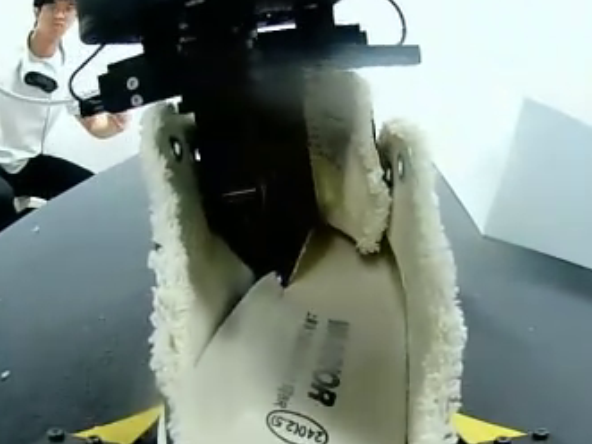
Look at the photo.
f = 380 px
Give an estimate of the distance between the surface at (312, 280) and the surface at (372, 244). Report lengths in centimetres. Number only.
2.7
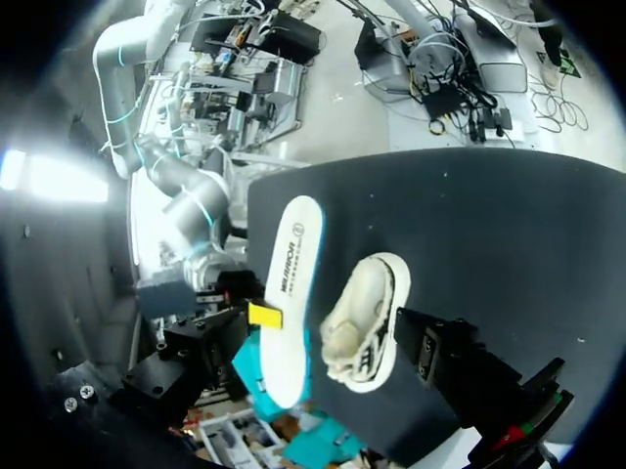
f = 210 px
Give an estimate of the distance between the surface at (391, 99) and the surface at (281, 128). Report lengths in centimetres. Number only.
127.6
